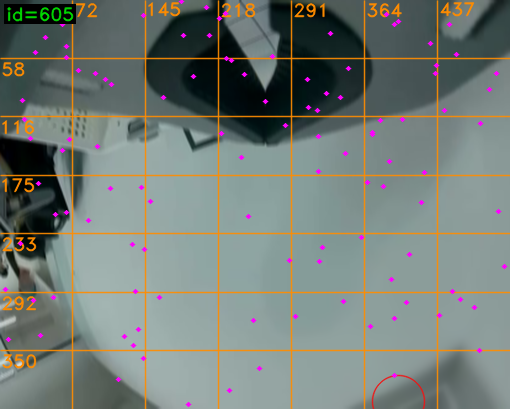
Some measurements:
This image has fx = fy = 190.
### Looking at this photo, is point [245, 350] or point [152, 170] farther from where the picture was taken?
point [152, 170]

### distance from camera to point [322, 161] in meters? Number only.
0.424

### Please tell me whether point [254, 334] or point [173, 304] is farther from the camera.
point [173, 304]

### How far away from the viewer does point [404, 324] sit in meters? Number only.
0.340

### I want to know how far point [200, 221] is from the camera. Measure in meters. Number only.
0.569

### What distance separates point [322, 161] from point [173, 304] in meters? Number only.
0.736

